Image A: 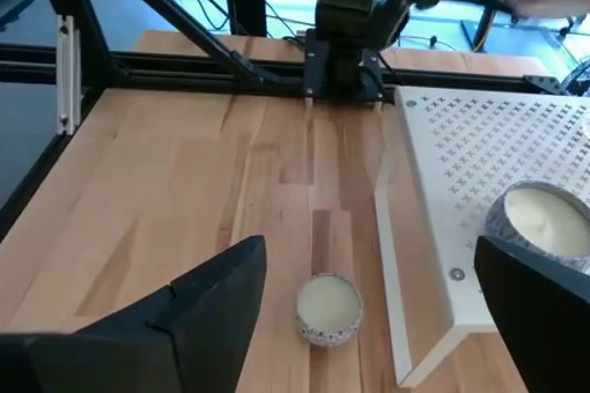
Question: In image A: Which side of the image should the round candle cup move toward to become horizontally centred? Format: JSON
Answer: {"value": "left"}

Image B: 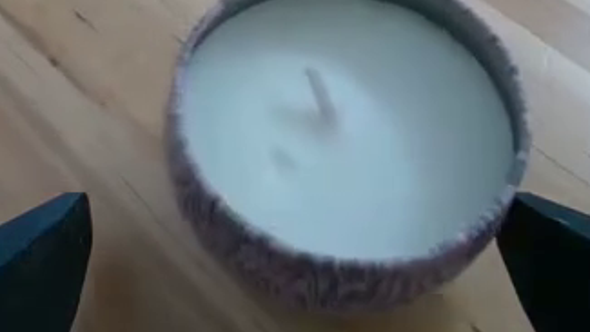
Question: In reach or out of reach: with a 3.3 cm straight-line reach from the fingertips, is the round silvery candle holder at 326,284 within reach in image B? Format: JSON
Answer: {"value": true}

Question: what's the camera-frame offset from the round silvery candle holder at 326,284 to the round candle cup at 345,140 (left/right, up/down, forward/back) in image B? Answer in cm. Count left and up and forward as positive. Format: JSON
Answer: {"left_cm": 0, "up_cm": 2, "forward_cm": 1}

